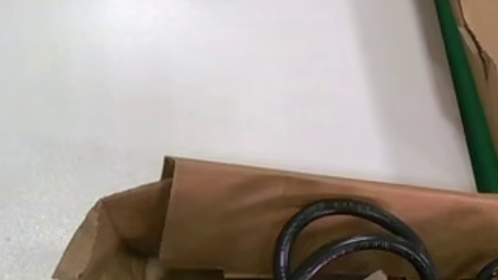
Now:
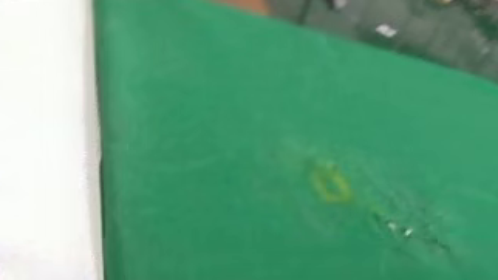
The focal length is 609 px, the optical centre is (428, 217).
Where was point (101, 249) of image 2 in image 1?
out of view
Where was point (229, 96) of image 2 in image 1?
out of view
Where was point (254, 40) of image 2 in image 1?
out of view
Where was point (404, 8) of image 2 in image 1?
out of view
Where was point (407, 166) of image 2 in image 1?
out of view
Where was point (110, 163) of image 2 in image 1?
out of view
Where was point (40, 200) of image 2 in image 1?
out of view
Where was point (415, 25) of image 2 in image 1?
out of view
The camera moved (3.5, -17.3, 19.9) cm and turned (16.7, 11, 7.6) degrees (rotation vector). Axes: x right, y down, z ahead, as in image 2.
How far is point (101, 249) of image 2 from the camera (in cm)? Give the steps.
Same point in image 1: out of view, so can't triangulate
Depth ≈ 36.2 cm
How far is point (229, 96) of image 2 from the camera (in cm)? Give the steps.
Same point in image 1: out of view, so can't triangulate
Depth ≈ 54.1 cm
